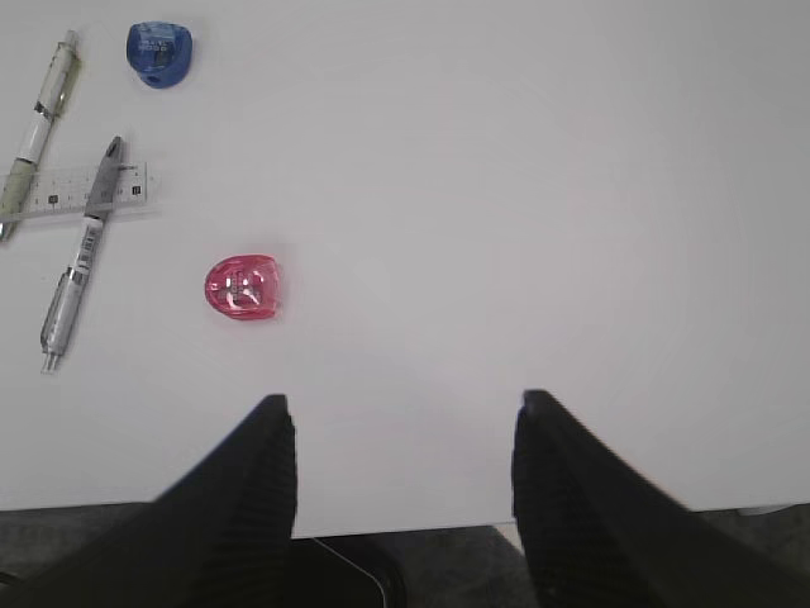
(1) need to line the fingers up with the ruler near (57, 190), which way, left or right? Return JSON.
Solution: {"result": "left"}
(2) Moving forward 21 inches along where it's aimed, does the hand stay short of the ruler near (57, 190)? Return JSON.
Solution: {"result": false}
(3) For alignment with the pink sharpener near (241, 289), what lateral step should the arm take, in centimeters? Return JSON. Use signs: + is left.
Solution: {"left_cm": 8.9}
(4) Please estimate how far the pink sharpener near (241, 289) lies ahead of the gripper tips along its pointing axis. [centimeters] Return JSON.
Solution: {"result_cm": 22.9}
